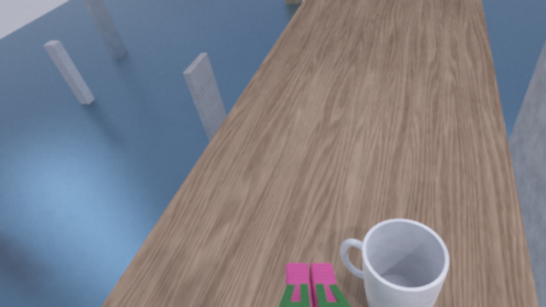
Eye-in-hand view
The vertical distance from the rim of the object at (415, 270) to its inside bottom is 0.127 m.
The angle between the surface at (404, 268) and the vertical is 5 degrees.
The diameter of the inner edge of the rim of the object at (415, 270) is 0.090 m.
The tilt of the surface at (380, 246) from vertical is 2 degrees.
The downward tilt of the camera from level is 42 degrees.
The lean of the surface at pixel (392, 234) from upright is 1 degree.
